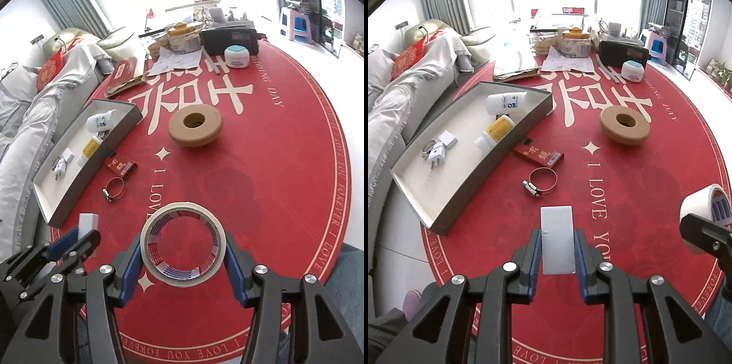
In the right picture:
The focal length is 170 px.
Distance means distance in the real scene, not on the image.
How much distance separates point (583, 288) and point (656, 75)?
631 millimetres

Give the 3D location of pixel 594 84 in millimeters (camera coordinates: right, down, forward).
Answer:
(103, -232, 353)

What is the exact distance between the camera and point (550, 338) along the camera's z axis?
12.7 cm

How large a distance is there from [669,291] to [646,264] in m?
0.133

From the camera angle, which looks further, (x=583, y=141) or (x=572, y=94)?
(x=572, y=94)

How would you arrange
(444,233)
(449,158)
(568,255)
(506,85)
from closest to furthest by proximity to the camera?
(568,255) → (444,233) → (449,158) → (506,85)

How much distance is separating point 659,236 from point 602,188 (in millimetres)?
99

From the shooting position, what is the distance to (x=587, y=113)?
29.3 cm

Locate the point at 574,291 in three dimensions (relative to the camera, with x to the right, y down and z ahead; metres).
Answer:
(0.025, 0.116, 0.154)

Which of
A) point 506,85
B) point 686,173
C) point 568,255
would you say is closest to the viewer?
point 568,255

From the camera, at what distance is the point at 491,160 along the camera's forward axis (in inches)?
8.74

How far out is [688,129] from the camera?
0.897 feet

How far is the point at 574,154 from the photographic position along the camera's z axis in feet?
0.802

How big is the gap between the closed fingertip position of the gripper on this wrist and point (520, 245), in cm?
7.5

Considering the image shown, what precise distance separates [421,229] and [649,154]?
0.371m

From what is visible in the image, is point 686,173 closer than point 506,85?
Yes

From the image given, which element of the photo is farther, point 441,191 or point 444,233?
point 441,191

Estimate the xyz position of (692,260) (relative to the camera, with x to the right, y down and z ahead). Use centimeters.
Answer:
(18.8, 10.1, 15.0)

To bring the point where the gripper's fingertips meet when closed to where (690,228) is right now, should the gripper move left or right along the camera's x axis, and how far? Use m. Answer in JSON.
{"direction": "right", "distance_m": 0.087}

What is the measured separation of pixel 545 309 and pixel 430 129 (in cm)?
37.5

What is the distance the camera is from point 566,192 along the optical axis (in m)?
0.215

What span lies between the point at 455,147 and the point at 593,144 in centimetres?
23.5

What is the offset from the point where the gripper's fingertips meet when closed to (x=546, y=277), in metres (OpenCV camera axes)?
(-0.009, 0.060, 0.036)

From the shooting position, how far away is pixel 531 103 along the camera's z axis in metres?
0.310

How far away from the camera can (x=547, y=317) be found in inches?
5.54

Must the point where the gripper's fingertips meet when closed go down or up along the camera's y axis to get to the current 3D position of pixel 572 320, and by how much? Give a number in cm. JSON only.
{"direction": "down", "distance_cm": 10.5}

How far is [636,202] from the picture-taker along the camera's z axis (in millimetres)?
201
